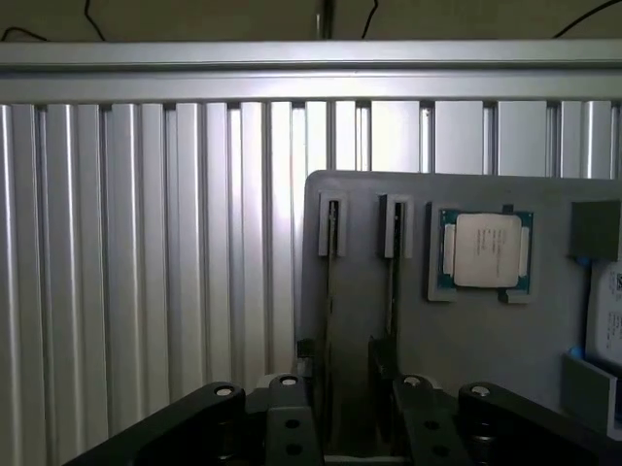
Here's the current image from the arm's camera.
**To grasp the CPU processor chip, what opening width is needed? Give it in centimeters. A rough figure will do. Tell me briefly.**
Maybe 5 cm.

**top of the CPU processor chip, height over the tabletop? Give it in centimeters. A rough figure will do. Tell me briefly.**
Its top is 2 cm up.

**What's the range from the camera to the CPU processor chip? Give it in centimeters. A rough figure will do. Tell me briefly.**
Its depth is about 22 cm.

